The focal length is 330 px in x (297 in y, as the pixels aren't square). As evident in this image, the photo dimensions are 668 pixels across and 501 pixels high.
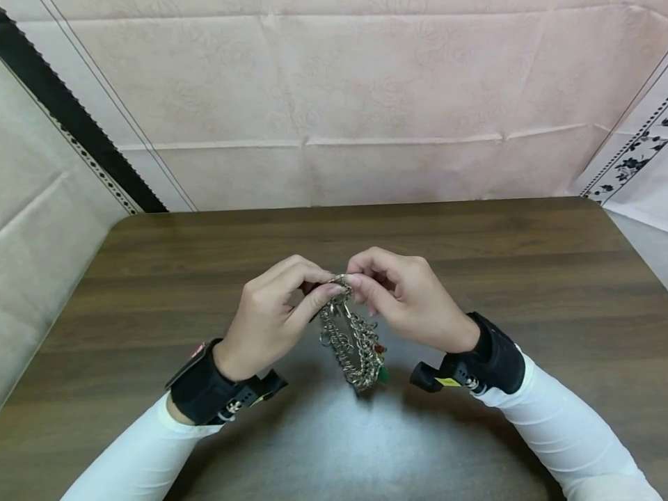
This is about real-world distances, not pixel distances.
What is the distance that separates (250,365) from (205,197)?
18.91 inches

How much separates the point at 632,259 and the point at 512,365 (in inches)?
19.24

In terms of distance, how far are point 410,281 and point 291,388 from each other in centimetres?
28.4

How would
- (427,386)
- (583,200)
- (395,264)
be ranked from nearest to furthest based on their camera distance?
1. (395,264)
2. (427,386)
3. (583,200)

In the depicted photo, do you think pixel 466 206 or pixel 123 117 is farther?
pixel 466 206

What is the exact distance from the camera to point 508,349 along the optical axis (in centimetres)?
27.5

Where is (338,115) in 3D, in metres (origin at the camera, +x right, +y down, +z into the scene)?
(0.009, -0.231, 0.514)

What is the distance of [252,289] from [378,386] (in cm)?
26.3

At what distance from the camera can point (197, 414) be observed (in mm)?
307

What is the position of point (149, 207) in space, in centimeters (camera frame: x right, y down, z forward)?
(-36.4, -9.6, 71.2)

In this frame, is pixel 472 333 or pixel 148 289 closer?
pixel 472 333

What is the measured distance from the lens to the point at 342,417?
0.42 metres

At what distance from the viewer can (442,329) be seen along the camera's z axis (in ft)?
0.90

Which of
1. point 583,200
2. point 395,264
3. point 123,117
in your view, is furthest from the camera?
point 583,200

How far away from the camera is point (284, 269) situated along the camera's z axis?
29.9cm

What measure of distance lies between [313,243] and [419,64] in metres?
0.37

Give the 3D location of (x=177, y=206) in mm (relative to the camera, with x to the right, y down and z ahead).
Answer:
(-311, -99, 713)

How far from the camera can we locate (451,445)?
39.3 cm

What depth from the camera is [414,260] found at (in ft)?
0.94

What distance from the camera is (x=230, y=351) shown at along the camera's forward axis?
30.7cm

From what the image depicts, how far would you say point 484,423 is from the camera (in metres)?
0.41

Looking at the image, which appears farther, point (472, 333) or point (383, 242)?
point (383, 242)

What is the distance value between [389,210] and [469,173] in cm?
18.2
